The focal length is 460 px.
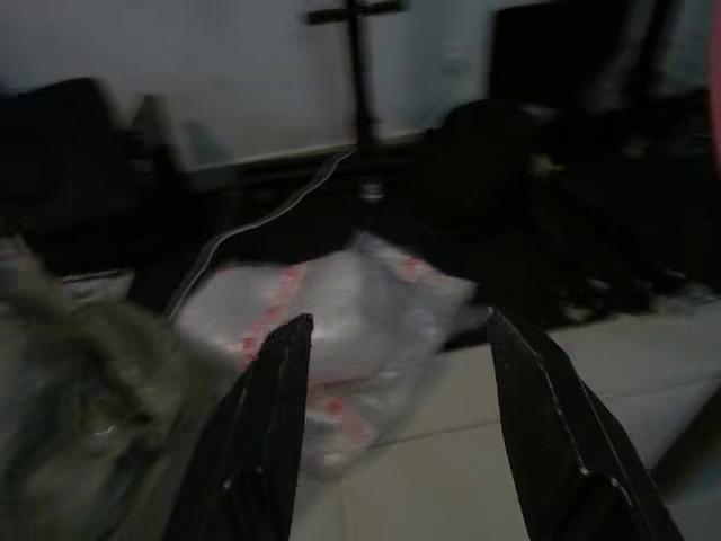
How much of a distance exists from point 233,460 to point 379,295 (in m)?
0.847

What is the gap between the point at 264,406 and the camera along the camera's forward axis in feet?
0.258

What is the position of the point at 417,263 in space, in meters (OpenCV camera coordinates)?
(0.128, -0.016, 1.151)

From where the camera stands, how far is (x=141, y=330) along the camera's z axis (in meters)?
0.748

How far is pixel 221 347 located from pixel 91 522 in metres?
0.313

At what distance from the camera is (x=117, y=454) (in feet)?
1.893

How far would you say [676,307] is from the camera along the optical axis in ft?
3.343

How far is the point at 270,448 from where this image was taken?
7.5 centimetres

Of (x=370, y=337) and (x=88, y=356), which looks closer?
(x=88, y=356)

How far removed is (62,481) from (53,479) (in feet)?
0.035

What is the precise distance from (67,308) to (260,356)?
765mm

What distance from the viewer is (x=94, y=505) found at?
565mm

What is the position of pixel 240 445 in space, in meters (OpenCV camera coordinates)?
(-0.019, 0.027, 0.071)

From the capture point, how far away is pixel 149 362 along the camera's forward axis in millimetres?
682

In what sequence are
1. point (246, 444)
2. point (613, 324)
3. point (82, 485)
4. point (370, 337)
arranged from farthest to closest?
point (613, 324) → point (370, 337) → point (82, 485) → point (246, 444)

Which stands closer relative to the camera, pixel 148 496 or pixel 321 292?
pixel 148 496

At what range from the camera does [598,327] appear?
1012mm

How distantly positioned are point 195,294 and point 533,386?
2.963 ft

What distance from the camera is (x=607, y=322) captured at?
101.7 cm

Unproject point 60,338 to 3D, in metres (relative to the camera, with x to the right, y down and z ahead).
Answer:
(-0.435, 0.098, 0.660)

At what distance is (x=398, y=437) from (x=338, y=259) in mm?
361

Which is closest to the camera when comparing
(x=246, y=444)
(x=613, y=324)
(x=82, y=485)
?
(x=246, y=444)

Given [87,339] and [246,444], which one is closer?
[246,444]
